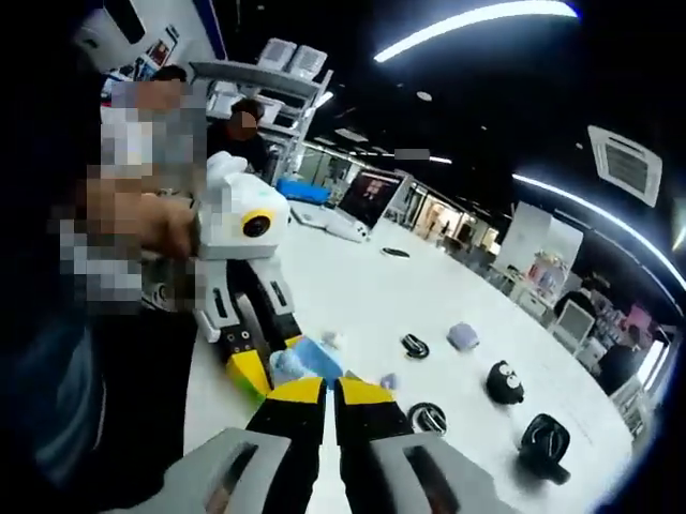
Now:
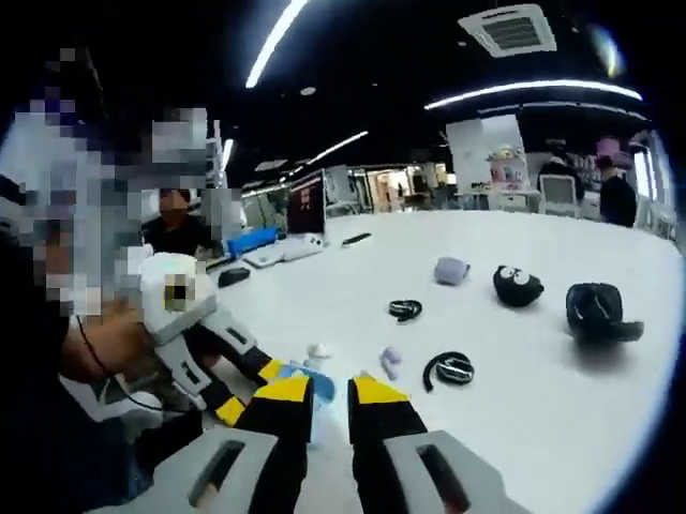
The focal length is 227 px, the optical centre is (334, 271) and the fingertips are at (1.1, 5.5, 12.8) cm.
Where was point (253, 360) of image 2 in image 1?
[285, 325]
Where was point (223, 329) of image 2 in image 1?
[268, 279]
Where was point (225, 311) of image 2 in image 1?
[276, 263]
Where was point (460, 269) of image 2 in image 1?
[470, 340]
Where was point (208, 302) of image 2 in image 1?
[269, 248]
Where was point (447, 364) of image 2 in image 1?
[430, 414]
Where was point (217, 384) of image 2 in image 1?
[241, 328]
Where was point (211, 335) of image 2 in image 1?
[253, 277]
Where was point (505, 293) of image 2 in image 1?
[493, 385]
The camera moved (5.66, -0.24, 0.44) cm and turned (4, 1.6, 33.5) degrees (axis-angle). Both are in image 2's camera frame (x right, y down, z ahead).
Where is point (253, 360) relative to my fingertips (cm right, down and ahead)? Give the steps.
Same point in image 1: (285, 325)
Lens distortion: too large to triangulate
Depth by eye ~ 17.0 cm
Right of the camera ~ -6.8 cm
Down from the camera ~ 7.4 cm
Offset = (right, down, depth) - fingertips = (-6.8, 7.4, 17.0) - (1.1, 5.5, 12.8) = (-7.9, 1.9, 4.2) cm
Would the fingertips close on that exact spot? no
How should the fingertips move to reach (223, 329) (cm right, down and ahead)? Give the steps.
Same point in image 1: (268, 279)
Lens distortion: too large to triangulate
Depth by eye ~ 18.7 cm
Right of the camera ~ -10.3 cm
Down from the camera ~ 5.4 cm
Offset = (right, down, depth) - fingertips = (-10.3, 5.4, 18.7) - (1.1, 5.5, 12.8) = (-11.4, -0.1, 5.9) cm
Would the fingertips close on that exact spot? no
